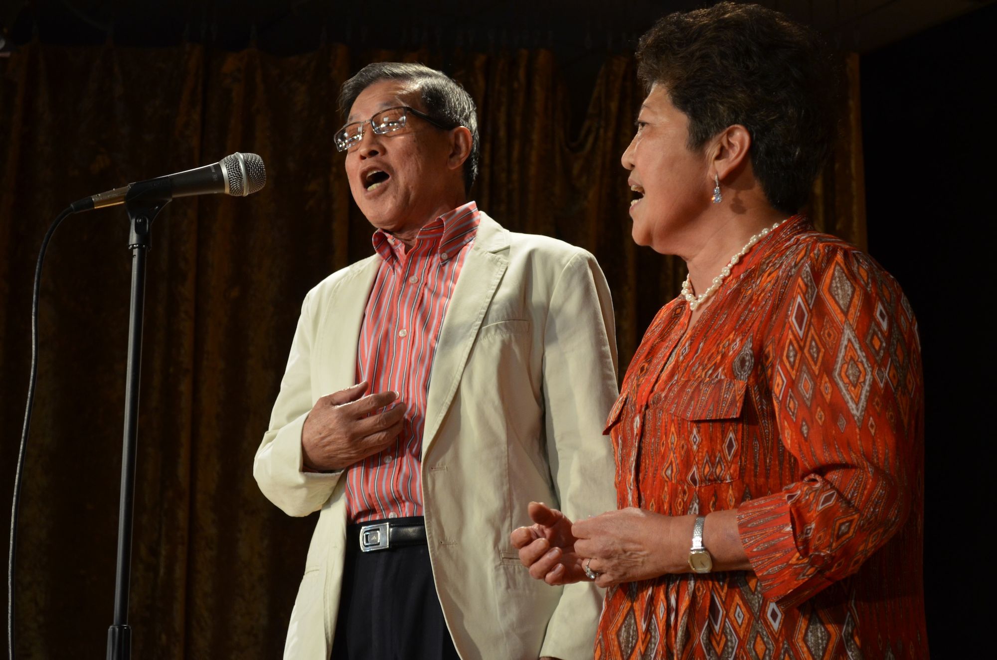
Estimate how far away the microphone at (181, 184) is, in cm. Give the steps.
Edges: (73, 202), (264, 184)
Physical size across the view ~ 22.5 cm
Size in pixels = sqrt((264 - 73)**2 + (202 - 184)**2) = 192 px
Focal length ~ 3890 px
Depth = focal length * physical size / size in pixels = 3890 * 22.5 / 192 = 455.9 cm
